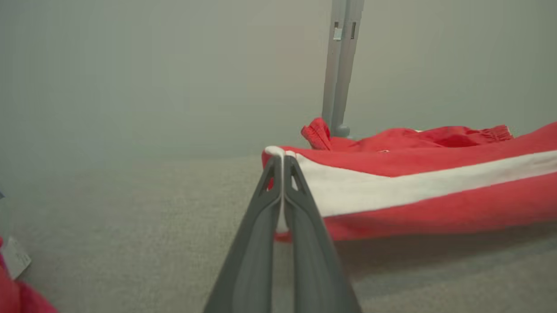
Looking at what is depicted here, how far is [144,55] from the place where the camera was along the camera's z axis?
435mm

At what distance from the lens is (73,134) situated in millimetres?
508

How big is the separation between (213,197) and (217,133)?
13.30 inches

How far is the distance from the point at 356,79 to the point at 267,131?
25.6 cm

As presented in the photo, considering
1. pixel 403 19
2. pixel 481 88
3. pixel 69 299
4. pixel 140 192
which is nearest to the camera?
pixel 69 299

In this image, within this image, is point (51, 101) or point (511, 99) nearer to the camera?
point (51, 101)

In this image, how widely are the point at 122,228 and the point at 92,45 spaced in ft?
1.387

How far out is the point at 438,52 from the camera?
507mm

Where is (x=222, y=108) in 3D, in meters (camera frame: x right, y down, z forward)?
(-0.134, -0.117, 0.520)

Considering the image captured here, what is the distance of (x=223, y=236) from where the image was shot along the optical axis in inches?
7.70

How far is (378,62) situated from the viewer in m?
0.507

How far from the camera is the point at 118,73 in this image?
44.7cm

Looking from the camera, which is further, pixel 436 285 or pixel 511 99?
pixel 511 99

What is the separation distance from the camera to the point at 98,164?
559 millimetres

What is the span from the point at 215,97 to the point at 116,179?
0.940 feet

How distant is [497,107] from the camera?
60.9cm

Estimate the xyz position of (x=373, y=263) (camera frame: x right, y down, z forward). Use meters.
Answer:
(0.075, 0.084, 0.173)

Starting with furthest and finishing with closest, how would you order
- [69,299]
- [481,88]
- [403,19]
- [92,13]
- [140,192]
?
[481,88] > [403,19] > [92,13] > [140,192] > [69,299]

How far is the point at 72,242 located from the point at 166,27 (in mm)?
401

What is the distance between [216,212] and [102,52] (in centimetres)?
44.5

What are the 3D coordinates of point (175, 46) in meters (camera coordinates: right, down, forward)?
(-0.210, -0.227, 0.433)

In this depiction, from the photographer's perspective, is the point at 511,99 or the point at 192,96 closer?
the point at 192,96

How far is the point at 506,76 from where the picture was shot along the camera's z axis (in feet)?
1.833
